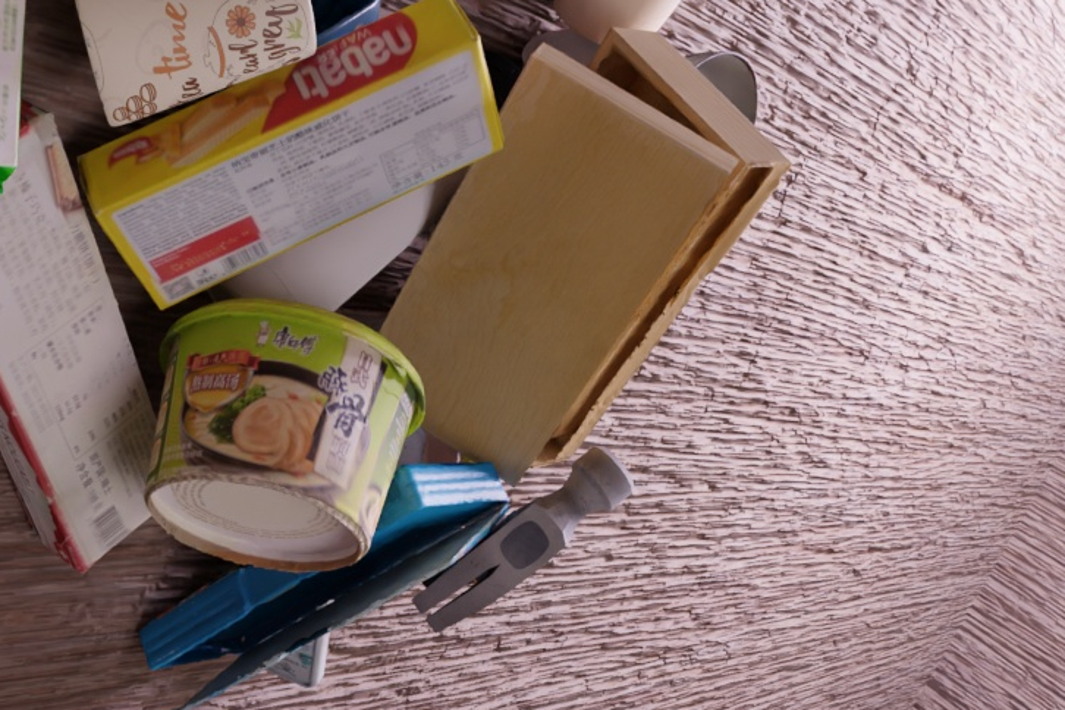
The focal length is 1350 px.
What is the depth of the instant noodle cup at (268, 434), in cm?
70.5
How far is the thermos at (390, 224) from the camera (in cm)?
79.3
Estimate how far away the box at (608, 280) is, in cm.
78.6
